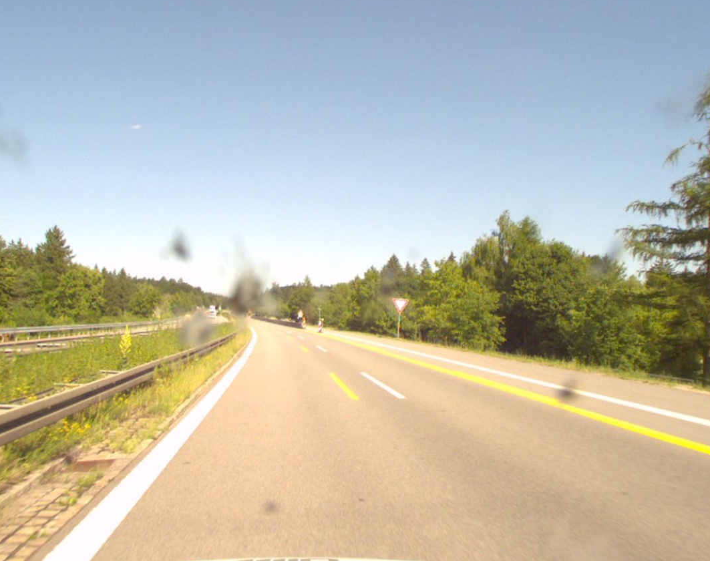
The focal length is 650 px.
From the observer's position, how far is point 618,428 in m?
8.84

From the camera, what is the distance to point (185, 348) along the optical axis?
15.8m

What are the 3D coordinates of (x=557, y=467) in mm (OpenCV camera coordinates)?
(1902, 1794, 6464)

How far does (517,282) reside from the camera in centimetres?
7291

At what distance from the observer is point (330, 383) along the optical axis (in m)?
14.7

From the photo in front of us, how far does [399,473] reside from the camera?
623 cm

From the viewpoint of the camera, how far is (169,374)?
1233 cm

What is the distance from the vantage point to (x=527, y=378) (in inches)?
627

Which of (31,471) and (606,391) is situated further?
(606,391)

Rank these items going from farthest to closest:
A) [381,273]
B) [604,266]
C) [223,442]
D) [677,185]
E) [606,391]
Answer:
[381,273]
[604,266]
[677,185]
[606,391]
[223,442]

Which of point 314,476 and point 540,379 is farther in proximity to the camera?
point 540,379

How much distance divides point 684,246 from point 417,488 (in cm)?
1941

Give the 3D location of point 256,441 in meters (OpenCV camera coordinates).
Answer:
(-1.23, 1.95, 7.73)

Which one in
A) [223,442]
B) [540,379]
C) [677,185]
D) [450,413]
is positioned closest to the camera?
[223,442]

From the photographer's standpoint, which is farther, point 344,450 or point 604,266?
point 604,266

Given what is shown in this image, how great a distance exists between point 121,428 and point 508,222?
7826 centimetres

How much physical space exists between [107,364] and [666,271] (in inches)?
659

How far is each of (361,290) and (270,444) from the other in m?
63.5

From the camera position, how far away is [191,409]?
34.6ft

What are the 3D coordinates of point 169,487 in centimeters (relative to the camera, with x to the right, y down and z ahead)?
(-170, 184, 559)

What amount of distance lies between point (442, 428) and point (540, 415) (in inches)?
79.4

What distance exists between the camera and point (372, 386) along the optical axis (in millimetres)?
14235

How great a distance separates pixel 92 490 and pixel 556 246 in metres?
70.9
